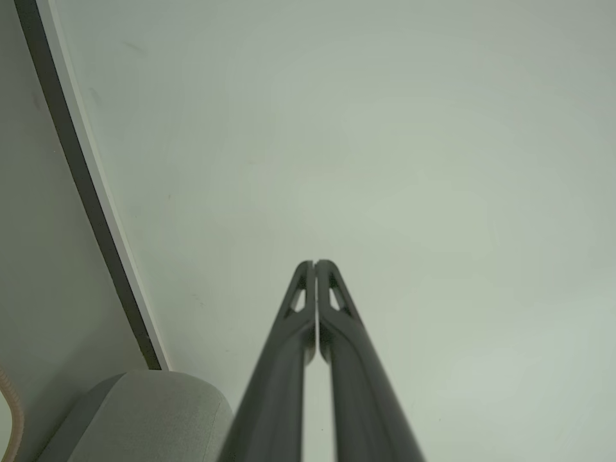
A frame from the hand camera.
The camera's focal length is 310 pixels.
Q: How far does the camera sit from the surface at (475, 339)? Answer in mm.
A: About 825 mm.
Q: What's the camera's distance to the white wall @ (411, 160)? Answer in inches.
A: Depth: 24.3 in.
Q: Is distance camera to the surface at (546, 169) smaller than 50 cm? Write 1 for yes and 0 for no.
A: 0
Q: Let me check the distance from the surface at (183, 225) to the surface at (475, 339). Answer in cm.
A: roughly 80.1 cm
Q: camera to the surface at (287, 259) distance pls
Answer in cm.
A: Maybe 72.9 cm.
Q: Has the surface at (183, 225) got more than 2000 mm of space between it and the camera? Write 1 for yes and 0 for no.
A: 0
